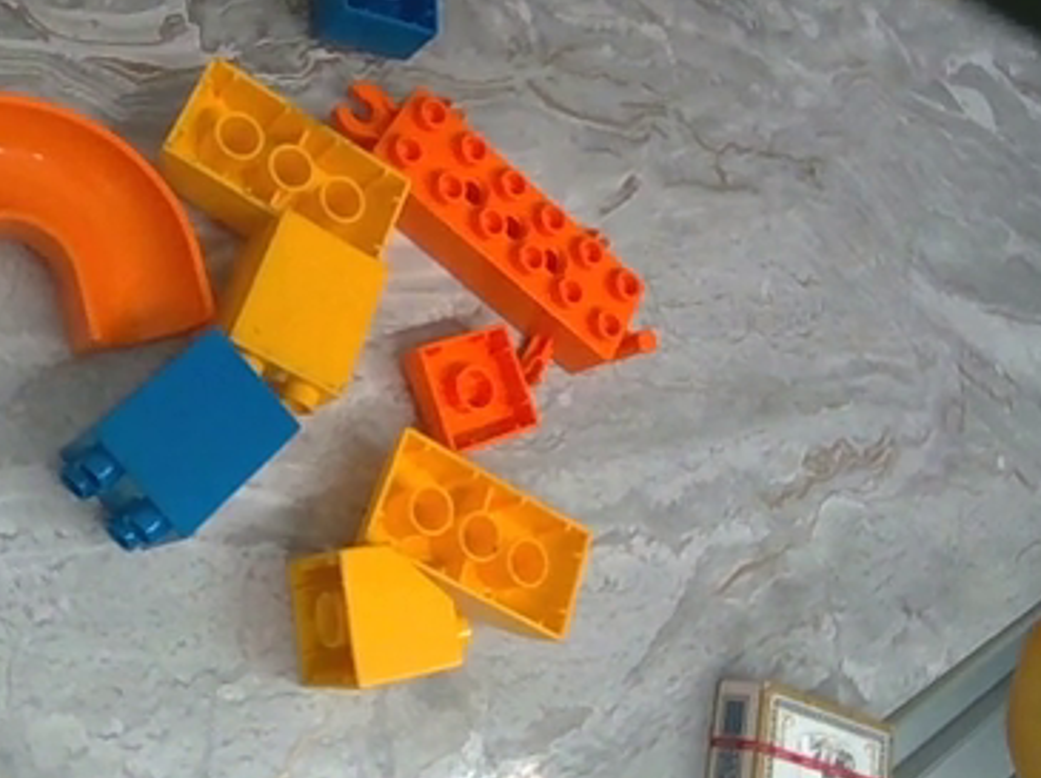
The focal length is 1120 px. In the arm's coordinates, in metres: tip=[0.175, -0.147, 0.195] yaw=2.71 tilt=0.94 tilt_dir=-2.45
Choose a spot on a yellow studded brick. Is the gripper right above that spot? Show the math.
Yellow studded brick: pixel (278, 155)
Spot straight below the gripper: (13, 690)
Gap right in the image ≈ 0.047 m
Gap up in the image ≈ 0.133 m
Image right, in the arm's axes = (cos(yaw), sin(yaw)) = (cos(2.71), sin(2.71)) = (-0.908, 0.418)
Image up, in the arm's axes = (-sin(yaw), cos(yaw)) = (-0.418, -0.908)
Move = gap right × image right + gap up × image up = 0.047 × (-0.908, 0.418) + 0.133 × (-0.418, -0.908) = (-0.098, -0.101) m
New position = tip + move = (0.175, -0.147) + (-0.098, -0.101) = (0.077, -0.248) m
Distance to move = √((-0.098)² + (-0.101)²) = 0.141 m
Lined up (within 0.02 m)? 0.141 ≥ 0.02, so no
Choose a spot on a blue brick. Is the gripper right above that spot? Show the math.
Blue brick: pixel (183, 443)
Spot straight below the gripper: (13, 690)
Gap right in the image ≈ 0.024 m
Gap up in the image ≈ 0.052 m
Image right, in the arm's axes = (cos(yaw), sin(yaw)) = (cos(2.71), sin(2.71)) = (-0.908, 0.418)
Image up, in the arm's axes = (-sin(yaw), cos(yaw)) = (-0.418, -0.908)
Move = gap right × image right + gap up × image up = 0.024 × (-0.908, 0.418) + 0.052 × (-0.418, -0.908) = (-0.044, -0.037) m
New position = tip + move = (0.175, -0.147) + (-0.044, -0.037) = (0.131, -0.184) m
Distance to move = √((-0.044)² + (-0.037)²) = 0.057 m
Lined up (within 0.02 m)? 0.057 ≥ 0.02, so no
